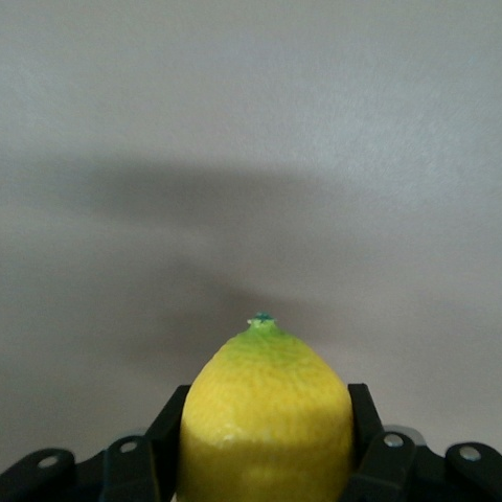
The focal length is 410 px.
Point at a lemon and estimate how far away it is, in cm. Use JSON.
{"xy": [268, 415], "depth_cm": 12.3}
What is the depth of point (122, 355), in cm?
26.8
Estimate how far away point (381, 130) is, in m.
0.238
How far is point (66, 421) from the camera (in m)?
0.278
